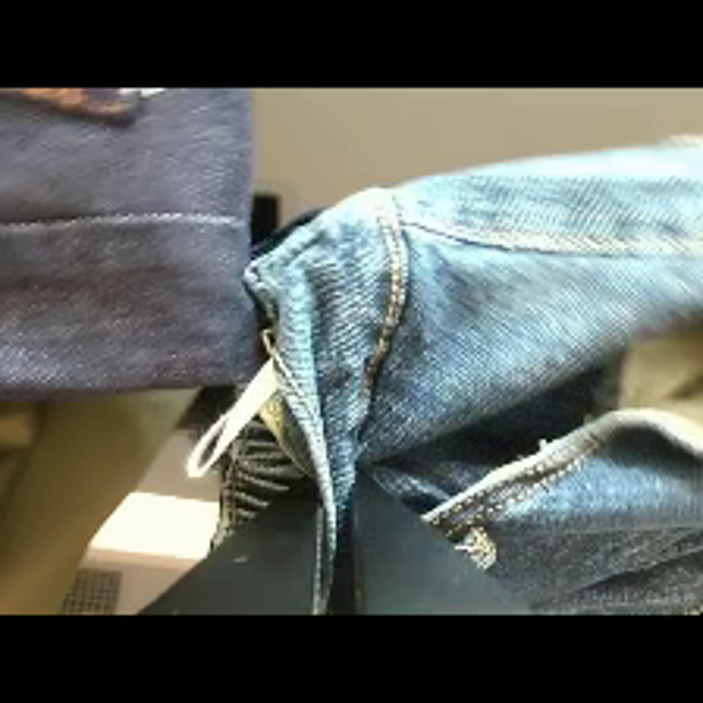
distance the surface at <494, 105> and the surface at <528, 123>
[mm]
13 millimetres
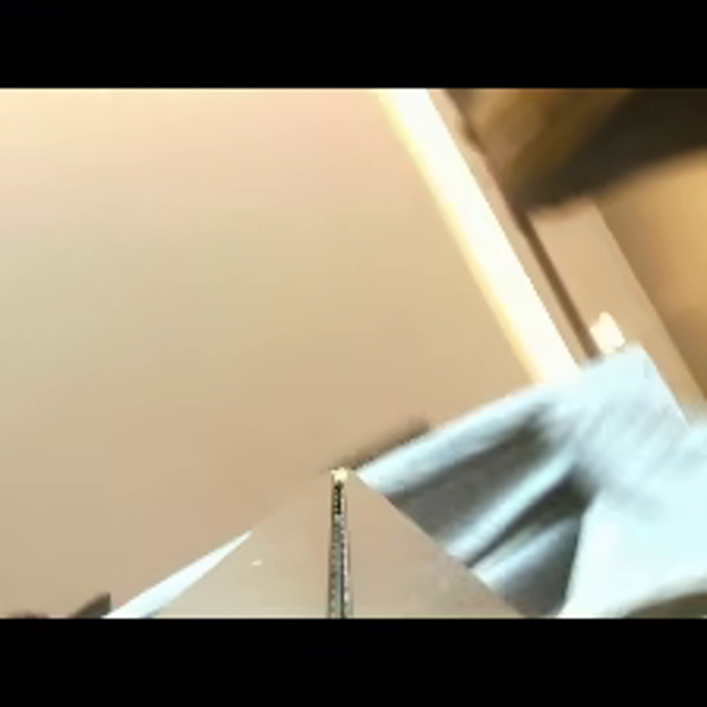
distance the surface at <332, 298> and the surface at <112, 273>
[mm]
151 millimetres
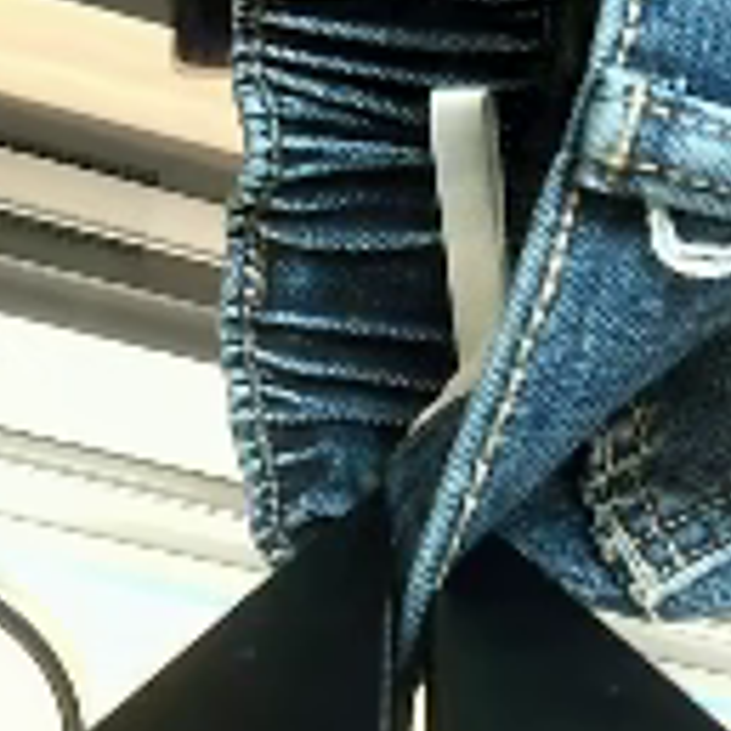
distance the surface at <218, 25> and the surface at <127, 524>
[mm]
108 millimetres
